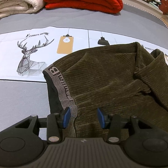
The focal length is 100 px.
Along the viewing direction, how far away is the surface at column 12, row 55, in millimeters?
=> 344 mm
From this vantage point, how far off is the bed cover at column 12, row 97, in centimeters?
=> 26.6 cm
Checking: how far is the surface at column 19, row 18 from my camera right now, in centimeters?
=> 51.3 cm
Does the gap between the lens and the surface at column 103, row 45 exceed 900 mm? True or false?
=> false
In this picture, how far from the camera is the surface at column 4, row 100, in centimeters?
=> 25.7 cm
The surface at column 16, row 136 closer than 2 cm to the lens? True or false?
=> false
